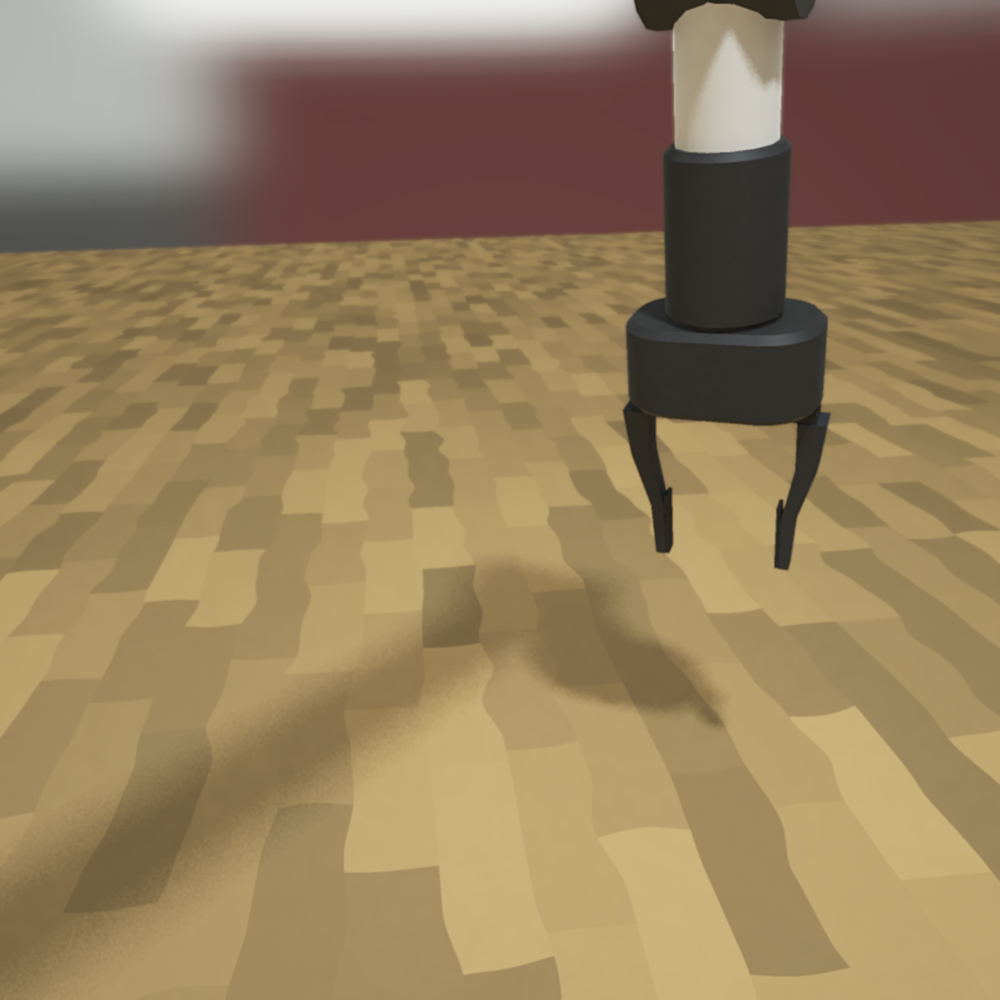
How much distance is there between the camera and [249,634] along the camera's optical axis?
0.733m

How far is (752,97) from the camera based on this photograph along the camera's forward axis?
366mm

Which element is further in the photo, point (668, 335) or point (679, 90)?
point (668, 335)

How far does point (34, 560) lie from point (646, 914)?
668mm

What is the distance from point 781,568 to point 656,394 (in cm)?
11.6

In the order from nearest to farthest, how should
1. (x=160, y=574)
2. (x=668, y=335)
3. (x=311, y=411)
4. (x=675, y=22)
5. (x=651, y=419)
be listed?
(x=675, y=22)
(x=668, y=335)
(x=651, y=419)
(x=160, y=574)
(x=311, y=411)

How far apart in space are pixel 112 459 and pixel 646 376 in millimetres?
922

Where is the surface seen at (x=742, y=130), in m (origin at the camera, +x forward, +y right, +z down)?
(0.371, 0.094, -0.142)

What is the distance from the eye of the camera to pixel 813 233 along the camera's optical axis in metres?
4.091

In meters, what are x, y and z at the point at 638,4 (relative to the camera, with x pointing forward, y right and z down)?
(0.362, 0.052, -0.187)

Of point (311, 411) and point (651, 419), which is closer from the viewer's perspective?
point (651, 419)

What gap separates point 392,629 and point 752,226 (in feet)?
1.468

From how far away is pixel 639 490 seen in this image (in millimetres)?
1026

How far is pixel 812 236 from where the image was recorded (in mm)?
3952

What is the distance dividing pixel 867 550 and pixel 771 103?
572mm

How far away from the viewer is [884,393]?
1.405 metres

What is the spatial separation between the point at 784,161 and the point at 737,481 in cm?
69.1

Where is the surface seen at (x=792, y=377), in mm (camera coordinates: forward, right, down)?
(406, 123, -52)

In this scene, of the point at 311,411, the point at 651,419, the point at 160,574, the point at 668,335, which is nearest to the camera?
the point at 668,335

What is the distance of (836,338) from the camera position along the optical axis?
5.971ft

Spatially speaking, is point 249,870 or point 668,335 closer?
point 668,335

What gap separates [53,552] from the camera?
2.946 ft

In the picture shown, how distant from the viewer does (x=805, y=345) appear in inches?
15.79
